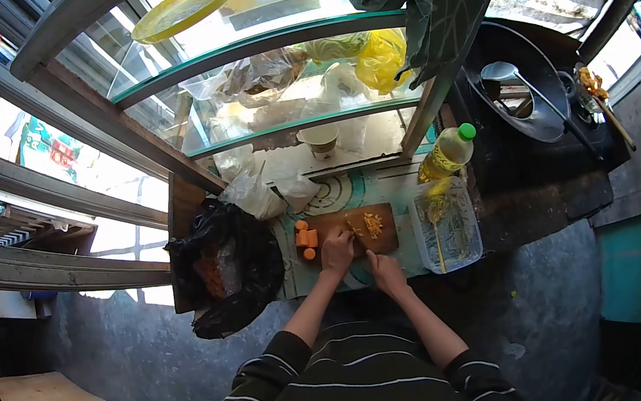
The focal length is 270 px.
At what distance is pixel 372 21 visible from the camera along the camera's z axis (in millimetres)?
255

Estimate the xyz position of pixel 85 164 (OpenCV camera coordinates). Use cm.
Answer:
(-203.1, -31.3, 162.3)

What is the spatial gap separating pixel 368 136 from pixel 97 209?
62.4 centimetres

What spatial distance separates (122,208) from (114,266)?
0.112 metres

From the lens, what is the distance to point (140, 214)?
45.0 cm

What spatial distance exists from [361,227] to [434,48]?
449mm

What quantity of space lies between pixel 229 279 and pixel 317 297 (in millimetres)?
180

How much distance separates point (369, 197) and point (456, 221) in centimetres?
22.6

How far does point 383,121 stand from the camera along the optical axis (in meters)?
0.639

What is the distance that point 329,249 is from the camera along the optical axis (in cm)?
53.3

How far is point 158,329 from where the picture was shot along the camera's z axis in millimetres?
1326

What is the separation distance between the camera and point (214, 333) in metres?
0.452

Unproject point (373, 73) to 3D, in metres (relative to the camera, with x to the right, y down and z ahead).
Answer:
(0.094, -0.220, 0.419)

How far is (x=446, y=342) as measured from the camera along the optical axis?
1.136 ft

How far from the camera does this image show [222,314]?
44.3 cm

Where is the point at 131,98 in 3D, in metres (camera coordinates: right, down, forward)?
(-0.237, -0.129, 0.256)

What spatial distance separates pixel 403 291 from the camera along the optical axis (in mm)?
483
